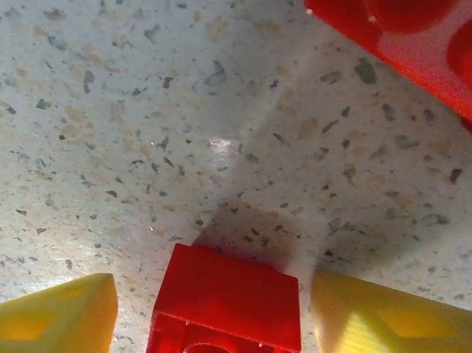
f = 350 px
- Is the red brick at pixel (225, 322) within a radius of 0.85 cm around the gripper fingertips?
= nope
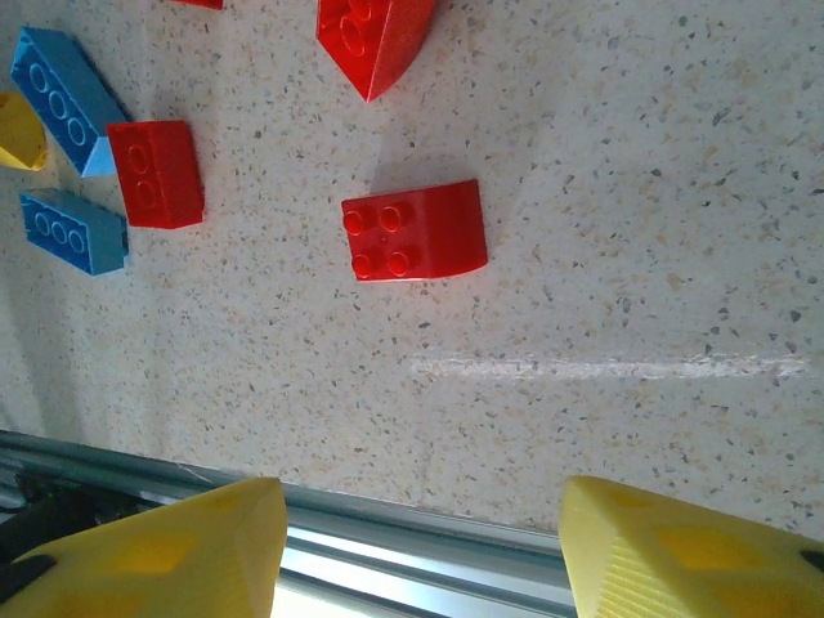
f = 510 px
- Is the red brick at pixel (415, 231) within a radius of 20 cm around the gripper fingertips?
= yep
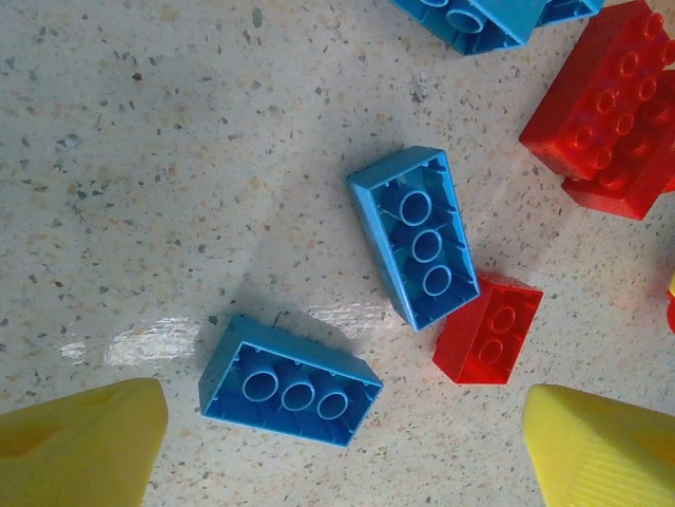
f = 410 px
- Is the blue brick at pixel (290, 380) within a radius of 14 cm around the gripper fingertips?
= yep
